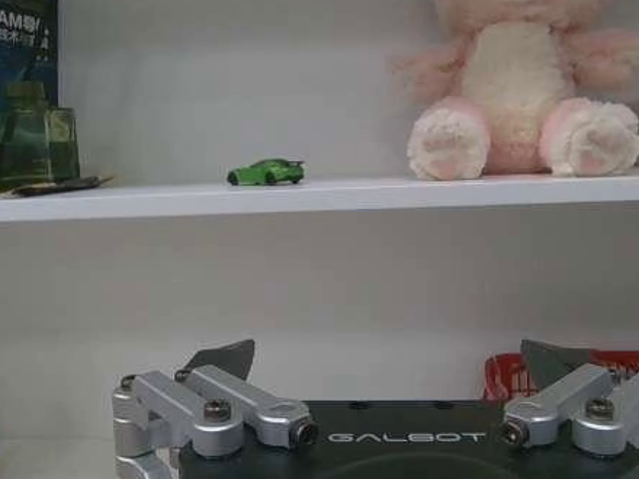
the spot at pixel x=3, y=336 camera depth:
795 mm
the spot at pixel x=356, y=279 depth:
716 mm
viewer distance to the spot at pixel x=601, y=349:
693 mm
the spot at pixel x=387, y=243 z distance from camera:
703 mm
camera depth of the spot at pixel x=44, y=325:
785 mm
sensor-to-spot at pixel x=368, y=353 distance:
730 mm
